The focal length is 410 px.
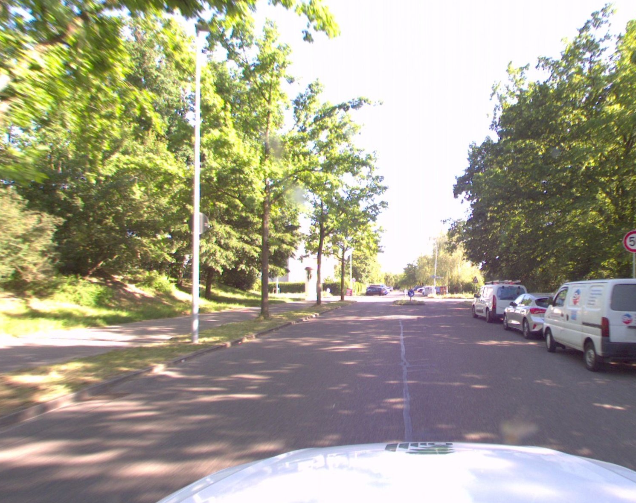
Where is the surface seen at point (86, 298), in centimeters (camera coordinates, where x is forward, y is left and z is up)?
(1933, 897, -200)

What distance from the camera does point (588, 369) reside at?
22.4 ft

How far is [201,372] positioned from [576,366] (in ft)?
24.5

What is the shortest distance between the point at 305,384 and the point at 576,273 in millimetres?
14108

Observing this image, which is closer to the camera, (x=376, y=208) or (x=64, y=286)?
(x=64, y=286)

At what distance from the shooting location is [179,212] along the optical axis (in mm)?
20408

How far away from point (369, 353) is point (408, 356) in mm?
1100

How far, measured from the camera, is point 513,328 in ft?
47.4

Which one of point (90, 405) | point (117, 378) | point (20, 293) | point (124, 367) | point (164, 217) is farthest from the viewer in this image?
point (164, 217)

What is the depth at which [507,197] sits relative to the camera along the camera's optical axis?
14.8m

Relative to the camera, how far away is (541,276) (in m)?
20.2

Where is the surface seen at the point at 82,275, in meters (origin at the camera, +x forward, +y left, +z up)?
(22.18, 10.37, -1.23)

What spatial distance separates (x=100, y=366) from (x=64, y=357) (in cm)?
214

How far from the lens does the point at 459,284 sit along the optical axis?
217 ft

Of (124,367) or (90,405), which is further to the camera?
(124,367)

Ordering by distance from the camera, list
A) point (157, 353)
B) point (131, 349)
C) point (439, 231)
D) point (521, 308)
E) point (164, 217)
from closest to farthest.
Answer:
point (157, 353), point (131, 349), point (521, 308), point (164, 217), point (439, 231)

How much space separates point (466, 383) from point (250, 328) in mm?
10944

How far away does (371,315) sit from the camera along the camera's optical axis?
23.2 meters

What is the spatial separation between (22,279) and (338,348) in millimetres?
14136

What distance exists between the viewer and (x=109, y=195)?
70.5ft

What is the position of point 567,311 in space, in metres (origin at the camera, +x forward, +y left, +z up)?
(7.97, -5.44, -1.26)

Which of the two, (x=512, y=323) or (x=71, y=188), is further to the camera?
(x=71, y=188)

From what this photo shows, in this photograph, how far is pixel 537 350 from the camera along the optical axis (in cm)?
925
